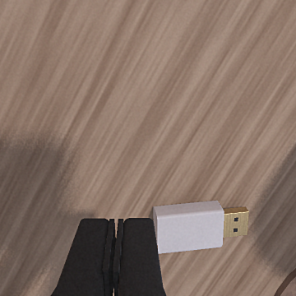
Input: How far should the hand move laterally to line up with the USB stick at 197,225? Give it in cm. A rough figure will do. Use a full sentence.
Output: Compared with the fingertips, the USB stick at 197,225 sits off to the side by 3 cm to the right.
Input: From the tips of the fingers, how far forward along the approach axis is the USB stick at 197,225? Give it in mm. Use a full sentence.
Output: To be level with the USB stick at 197,225, the gripper must still advance 54 mm.
